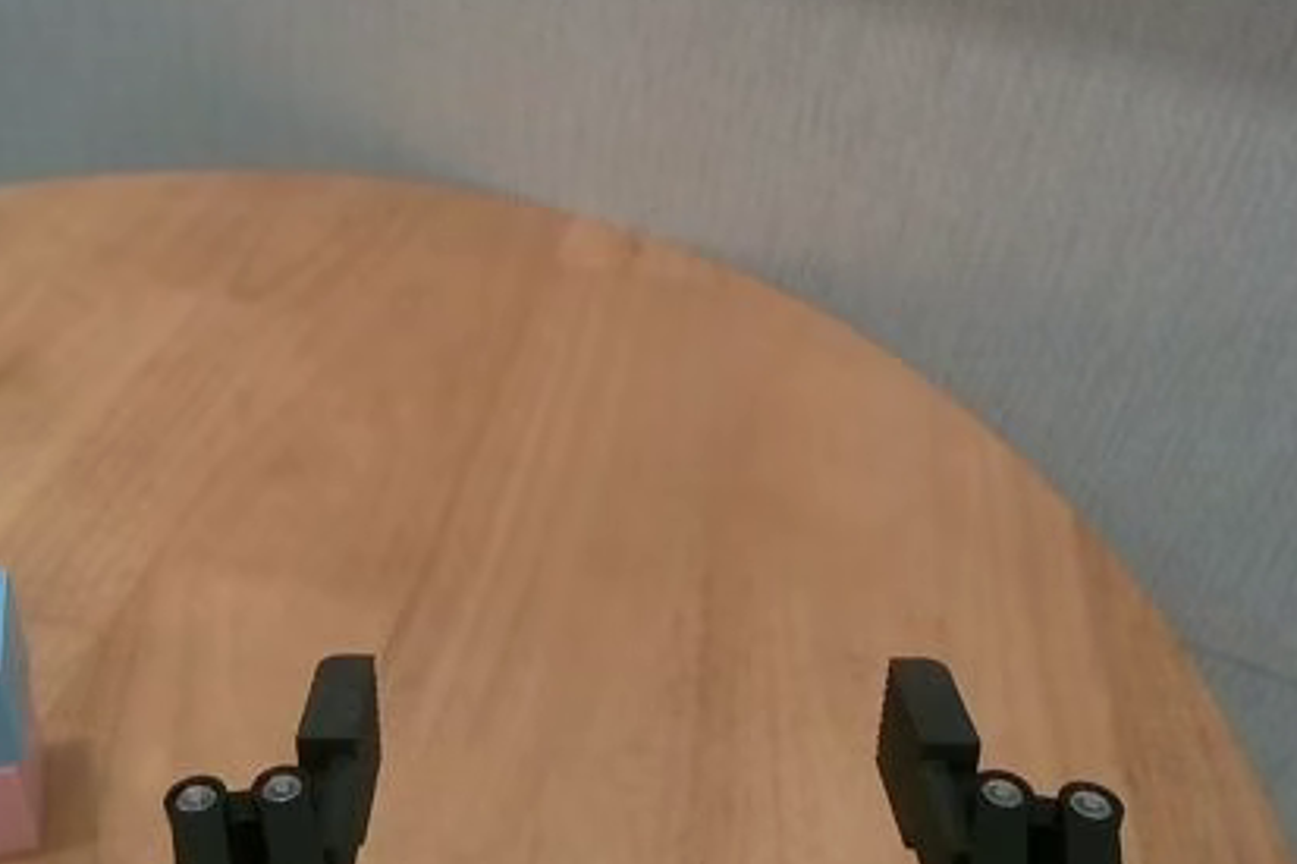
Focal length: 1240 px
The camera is 26.1 cm above the work surface.
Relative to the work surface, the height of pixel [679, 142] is 4.5 cm.
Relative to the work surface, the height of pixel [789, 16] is 10.5 cm.
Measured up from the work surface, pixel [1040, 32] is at 11.9 cm.
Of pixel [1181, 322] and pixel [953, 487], pixel [1181, 322] is higher.
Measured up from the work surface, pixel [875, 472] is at 0.0 cm.
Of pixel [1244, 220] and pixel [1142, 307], pixel [1142, 307] is lower.
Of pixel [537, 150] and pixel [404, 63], pixel [537, 150] is lower.
